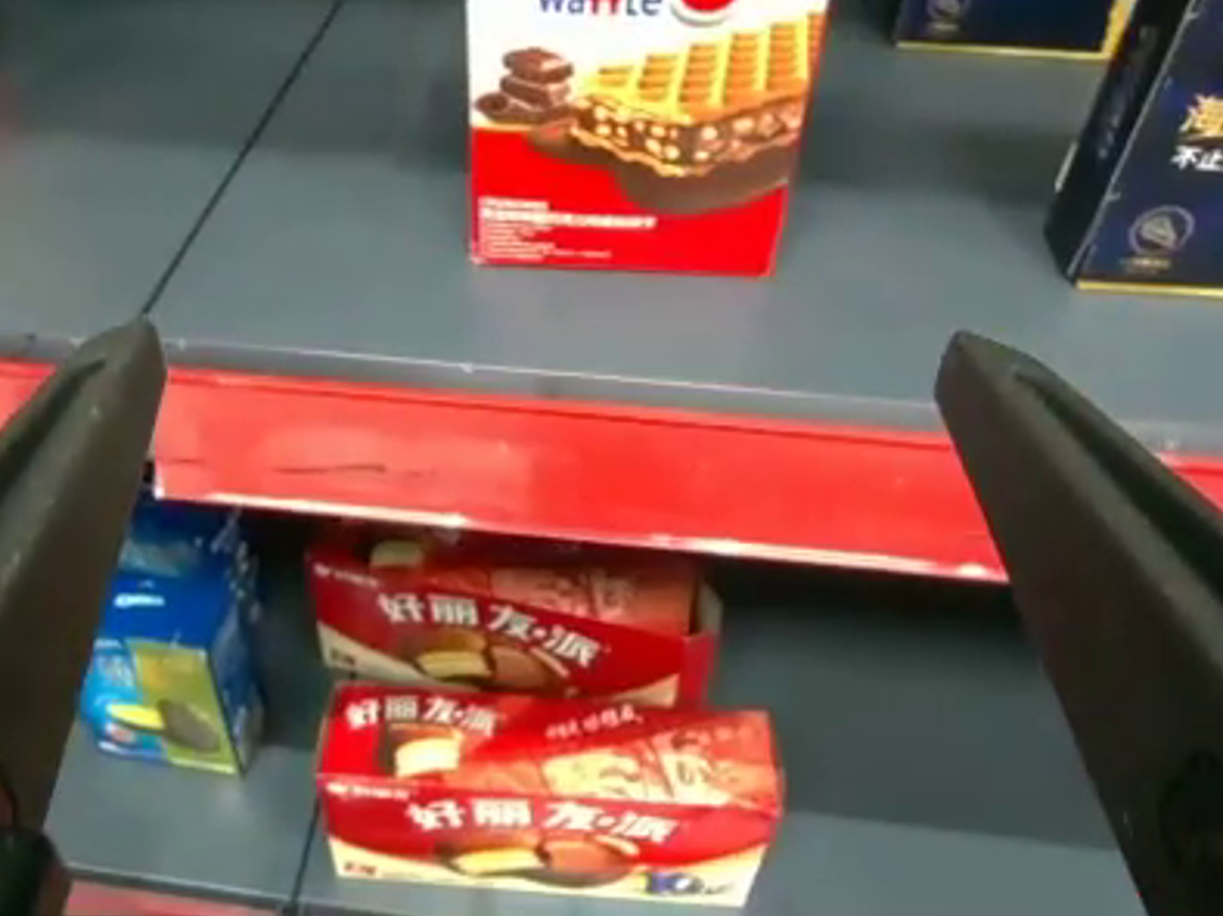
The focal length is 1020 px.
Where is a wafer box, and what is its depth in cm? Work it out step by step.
Position in the image: (653, 41)
Edges: (470, 52), (821, 52)
Apparent size = 821 - 470 = 351 px
True size: about 9.9 cm
Distance from the camera = focal length * true size / apparent size = 1020 * 9.9 / 351 = 28.8 cm
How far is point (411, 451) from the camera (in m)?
0.301
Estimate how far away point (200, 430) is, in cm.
30.9
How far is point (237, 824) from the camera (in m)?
0.614
